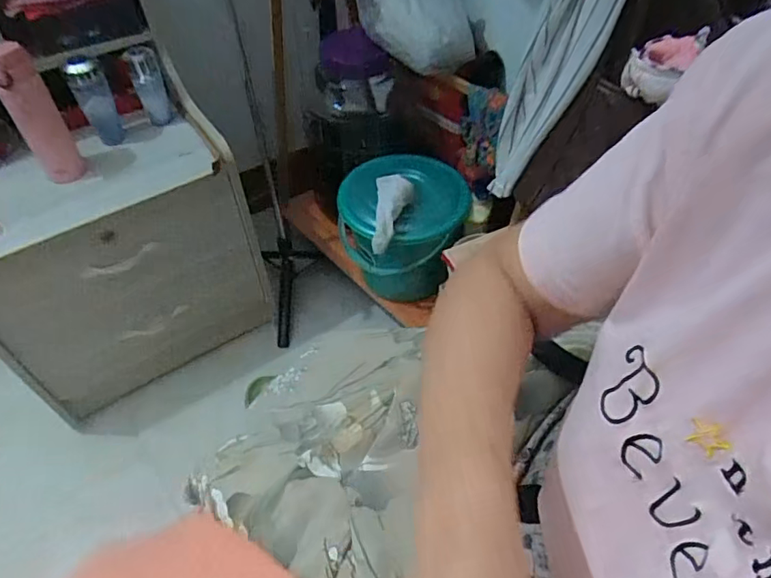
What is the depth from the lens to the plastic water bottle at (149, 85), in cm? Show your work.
Edges: (136, 45), (162, 126)
Physical size across the line of sight ≈ 15.3 cm
Size in pixels = √((162 − 136)² + (126 − 45)²) = 85 px
Focal length ≈ 550 px
Depth = focal length × physical size / size in pixels = 550 × 15.3 / 85 = 99.0 cm
